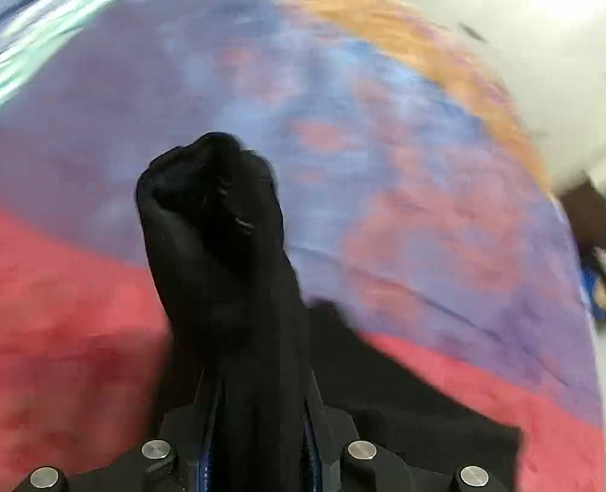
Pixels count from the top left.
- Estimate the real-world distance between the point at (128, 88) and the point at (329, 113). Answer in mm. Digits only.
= 268
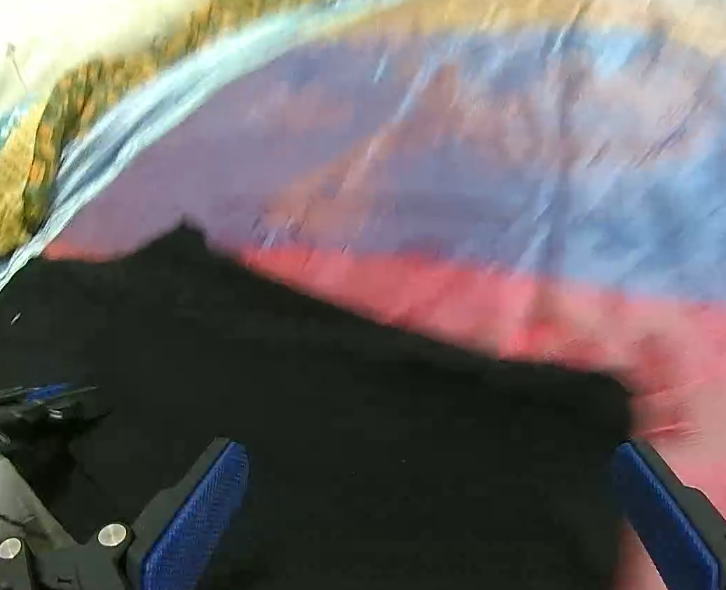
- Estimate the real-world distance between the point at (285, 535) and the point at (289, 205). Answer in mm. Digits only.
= 294
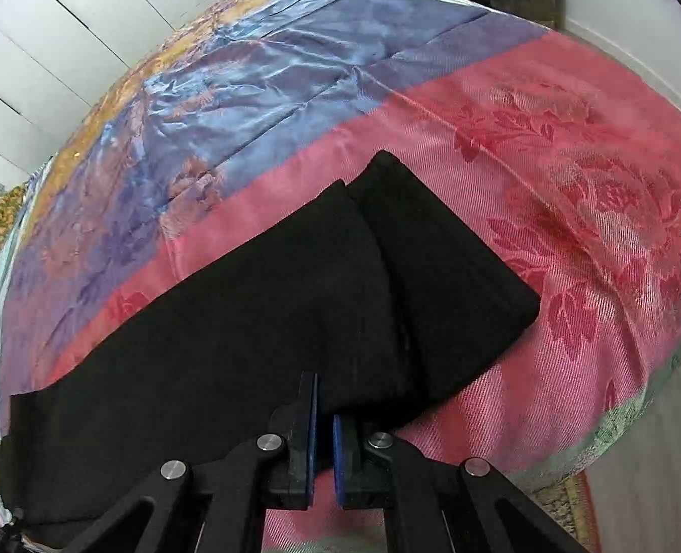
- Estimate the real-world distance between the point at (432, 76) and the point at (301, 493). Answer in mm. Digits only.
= 270
